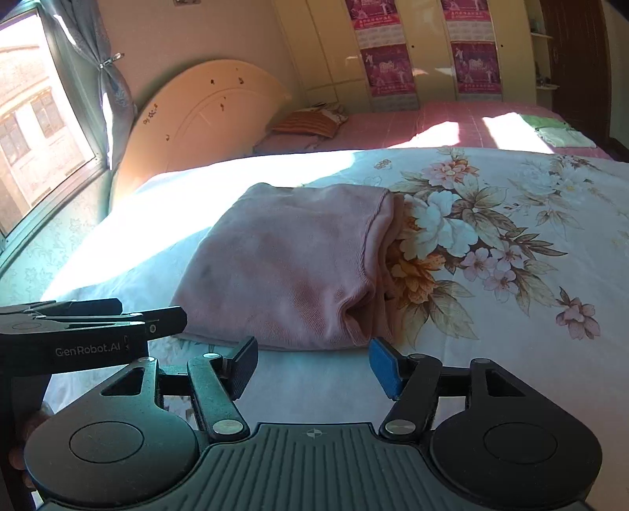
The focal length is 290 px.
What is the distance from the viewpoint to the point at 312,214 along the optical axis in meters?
0.330

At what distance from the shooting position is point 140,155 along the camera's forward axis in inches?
38.60

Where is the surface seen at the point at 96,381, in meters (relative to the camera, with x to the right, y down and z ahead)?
(-0.300, 0.150, 0.301)

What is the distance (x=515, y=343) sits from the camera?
0.668ft

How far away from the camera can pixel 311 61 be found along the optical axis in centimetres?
207.6

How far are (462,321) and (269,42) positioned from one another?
96.07 inches

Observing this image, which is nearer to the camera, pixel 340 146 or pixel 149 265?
pixel 149 265

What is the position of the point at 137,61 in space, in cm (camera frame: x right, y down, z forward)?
(-82.1, -97.2, 90.6)

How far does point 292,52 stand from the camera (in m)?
2.042

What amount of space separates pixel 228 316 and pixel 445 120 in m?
1.583

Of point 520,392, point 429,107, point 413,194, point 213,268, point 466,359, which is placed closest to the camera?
point 520,392

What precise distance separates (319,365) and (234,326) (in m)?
0.082

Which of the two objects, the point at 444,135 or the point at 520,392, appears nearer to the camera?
the point at 520,392

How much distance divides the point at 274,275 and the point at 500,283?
22.4 cm

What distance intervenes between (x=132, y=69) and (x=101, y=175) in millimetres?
533

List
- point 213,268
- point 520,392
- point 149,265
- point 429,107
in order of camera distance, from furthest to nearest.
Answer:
point 429,107 → point 149,265 → point 213,268 → point 520,392

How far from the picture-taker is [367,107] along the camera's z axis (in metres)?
2.270

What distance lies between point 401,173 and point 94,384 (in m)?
0.575

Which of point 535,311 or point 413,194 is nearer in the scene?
point 535,311

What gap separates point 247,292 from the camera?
0.879 feet

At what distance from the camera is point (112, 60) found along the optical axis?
701 millimetres

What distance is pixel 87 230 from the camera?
2.849 ft

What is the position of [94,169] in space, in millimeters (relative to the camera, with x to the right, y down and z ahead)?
(-890, -414, 881)
